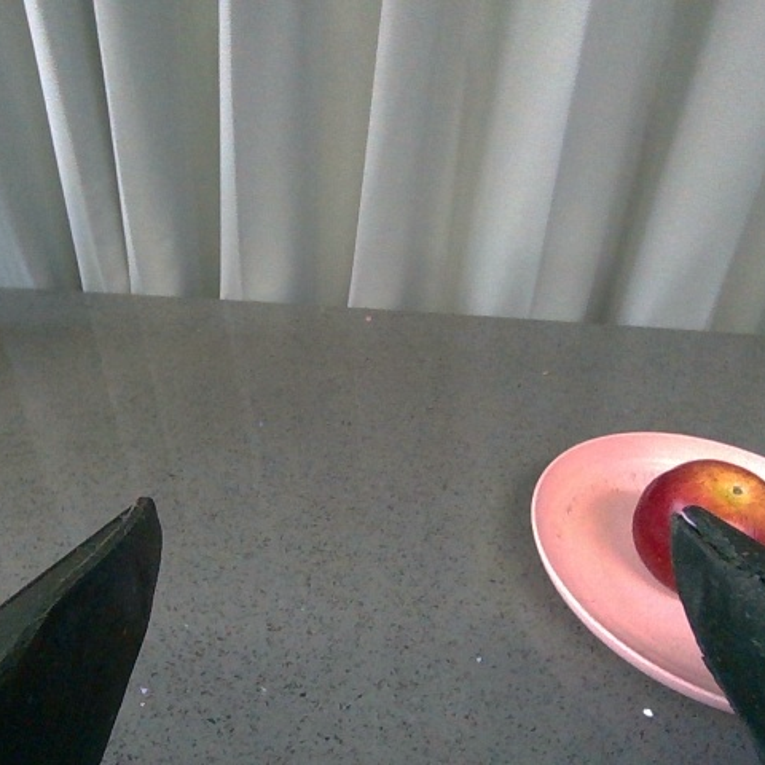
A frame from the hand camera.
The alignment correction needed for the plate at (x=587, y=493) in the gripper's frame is 16.2 cm right and 22.4 cm down.
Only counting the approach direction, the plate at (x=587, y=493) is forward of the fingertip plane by 28.3 cm.
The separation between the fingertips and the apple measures 33.3 cm.
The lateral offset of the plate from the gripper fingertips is 16.2 cm right.
